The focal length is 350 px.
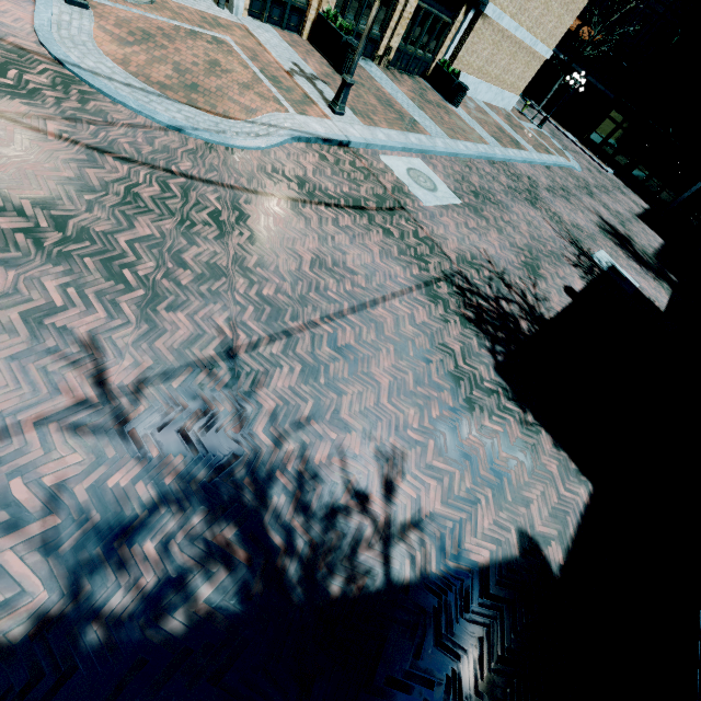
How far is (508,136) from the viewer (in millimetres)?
18969

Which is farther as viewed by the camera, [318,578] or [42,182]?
[42,182]

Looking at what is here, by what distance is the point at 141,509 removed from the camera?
10.00ft

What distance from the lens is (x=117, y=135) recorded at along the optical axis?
5535 mm

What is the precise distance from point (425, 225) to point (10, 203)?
7.49 meters

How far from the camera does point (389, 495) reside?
416cm

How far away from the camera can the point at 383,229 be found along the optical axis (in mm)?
7578

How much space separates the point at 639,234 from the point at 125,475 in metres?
27.1

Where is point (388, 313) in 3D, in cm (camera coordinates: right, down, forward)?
(65, -63, 604)

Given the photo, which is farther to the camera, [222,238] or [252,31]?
[252,31]

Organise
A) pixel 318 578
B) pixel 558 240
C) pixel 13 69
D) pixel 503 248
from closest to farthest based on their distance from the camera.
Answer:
pixel 318 578 → pixel 13 69 → pixel 503 248 → pixel 558 240

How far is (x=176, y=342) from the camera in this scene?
4047 millimetres

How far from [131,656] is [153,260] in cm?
405

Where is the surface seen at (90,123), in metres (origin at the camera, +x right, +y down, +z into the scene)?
(-4.02, -3.51, 5.41)

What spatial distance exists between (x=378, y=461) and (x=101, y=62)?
834 centimetres

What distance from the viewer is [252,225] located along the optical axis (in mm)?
5758

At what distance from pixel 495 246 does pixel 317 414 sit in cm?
800

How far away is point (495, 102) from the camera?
886 inches

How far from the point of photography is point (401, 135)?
36.4 ft

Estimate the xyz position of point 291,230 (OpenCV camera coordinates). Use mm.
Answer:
(-1026, -2100, 6137)

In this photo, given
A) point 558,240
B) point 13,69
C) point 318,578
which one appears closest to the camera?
point 318,578

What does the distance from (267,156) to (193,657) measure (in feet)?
25.4

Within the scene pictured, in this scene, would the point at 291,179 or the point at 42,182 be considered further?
the point at 291,179
